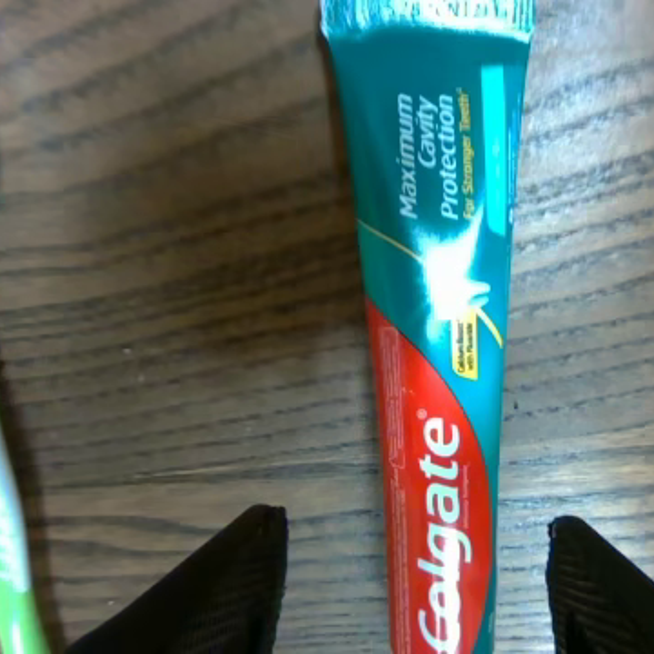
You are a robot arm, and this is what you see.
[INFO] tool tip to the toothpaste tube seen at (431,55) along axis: 2.7 cm
